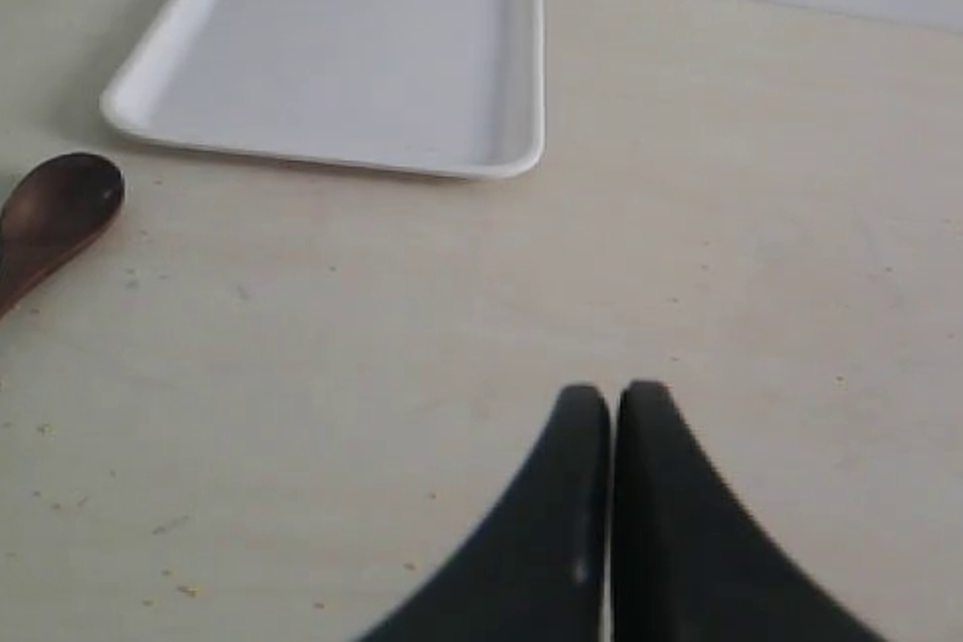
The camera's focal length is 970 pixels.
How far across, left or right, is the spoon from the jaws? In millimeters, please. Return JSON. Positive means right.
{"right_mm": -209}
How far must the jaws travel forward to reach the level of the spoon? In millimeters, please. Return JSON.
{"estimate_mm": 248}
